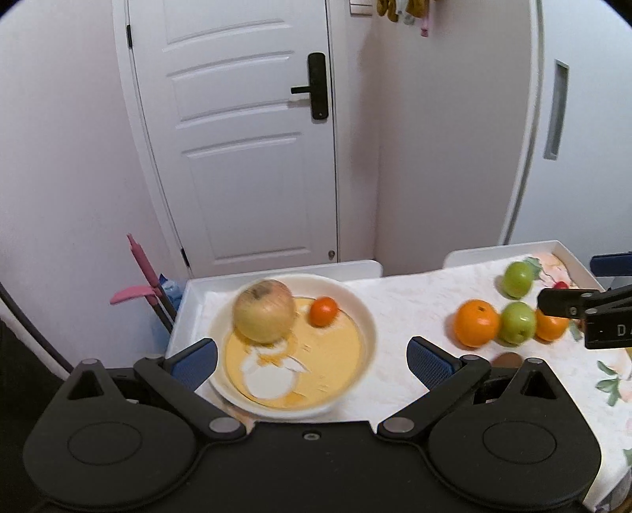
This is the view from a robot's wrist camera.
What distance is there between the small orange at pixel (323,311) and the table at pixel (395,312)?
4.0 in
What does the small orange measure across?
1.6 in
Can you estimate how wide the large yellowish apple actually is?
2.8 in
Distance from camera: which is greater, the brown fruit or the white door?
the white door
